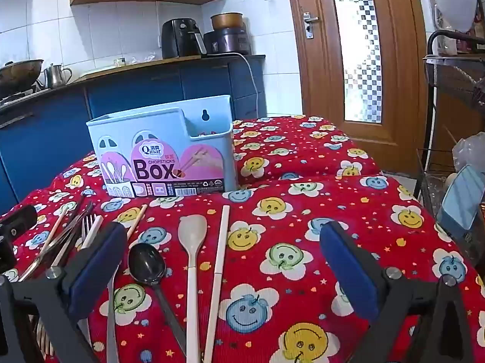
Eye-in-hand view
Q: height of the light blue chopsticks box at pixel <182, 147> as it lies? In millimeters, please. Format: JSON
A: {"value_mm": 103}
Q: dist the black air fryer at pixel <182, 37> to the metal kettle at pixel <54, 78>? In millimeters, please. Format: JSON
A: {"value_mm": 764}
